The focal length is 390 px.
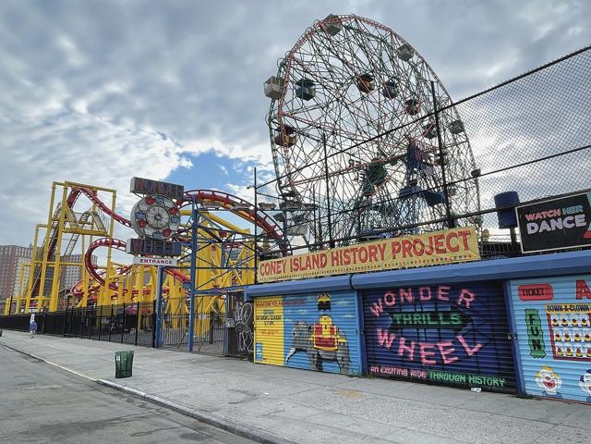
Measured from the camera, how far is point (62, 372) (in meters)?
14.4

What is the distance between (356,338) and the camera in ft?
35.7

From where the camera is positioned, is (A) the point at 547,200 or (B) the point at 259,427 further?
(A) the point at 547,200

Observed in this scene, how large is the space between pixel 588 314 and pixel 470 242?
2628mm

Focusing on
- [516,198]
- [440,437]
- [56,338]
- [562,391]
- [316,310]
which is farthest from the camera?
[56,338]

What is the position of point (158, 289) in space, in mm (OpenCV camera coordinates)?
(-7131, 3482, 20328)

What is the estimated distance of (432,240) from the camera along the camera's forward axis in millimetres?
9859

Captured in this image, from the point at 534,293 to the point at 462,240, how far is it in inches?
74.4

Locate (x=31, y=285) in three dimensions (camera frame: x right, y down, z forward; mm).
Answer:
(-33997, 8157, 50406)

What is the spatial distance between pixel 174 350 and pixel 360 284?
12.3 m

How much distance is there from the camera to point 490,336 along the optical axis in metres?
8.54

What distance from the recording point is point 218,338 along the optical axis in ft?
80.9

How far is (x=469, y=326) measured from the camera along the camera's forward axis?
887 centimetres

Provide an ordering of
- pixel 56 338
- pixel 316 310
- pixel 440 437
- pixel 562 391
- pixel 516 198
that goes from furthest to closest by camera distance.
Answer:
pixel 56 338 → pixel 316 310 → pixel 516 198 → pixel 562 391 → pixel 440 437

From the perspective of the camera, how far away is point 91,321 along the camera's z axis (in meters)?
29.7

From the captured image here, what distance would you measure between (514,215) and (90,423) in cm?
955

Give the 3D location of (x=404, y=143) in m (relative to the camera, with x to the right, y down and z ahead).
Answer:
(8.93, -6.43, 32.19)

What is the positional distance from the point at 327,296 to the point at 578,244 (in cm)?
650

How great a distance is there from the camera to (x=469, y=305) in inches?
351

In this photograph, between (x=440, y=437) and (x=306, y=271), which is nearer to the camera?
(x=440, y=437)

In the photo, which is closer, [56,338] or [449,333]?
[449,333]

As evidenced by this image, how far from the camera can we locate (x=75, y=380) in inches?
493

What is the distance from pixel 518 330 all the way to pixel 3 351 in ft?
89.9
